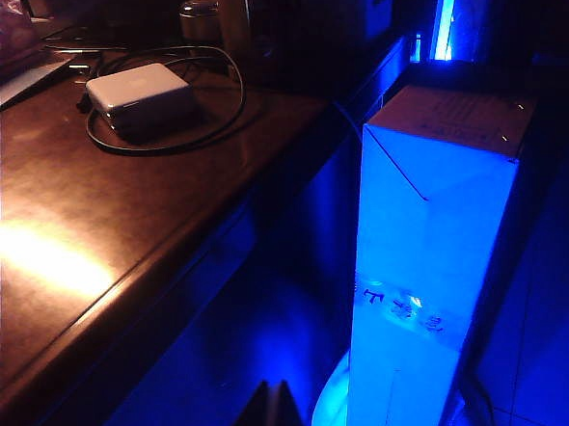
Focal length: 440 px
> After the wrist spins the camera 360 degrees about its viewing axis, where does the tall box seen at <434, 258> appear, right or left?
(1) right
(2) left
1
> If the robot's rightward approach in the camera view was meant to end in line with the power adapter seen at <137, 93>, which error did it make, overshot or stopped short?
(1) overshot
(2) stopped short
1
> If a perception system reported the power adapter seen at <137, 93>'s side relative to the gripper in the camera view without error, which side would it report, left or right?
(1) right
(2) left
2
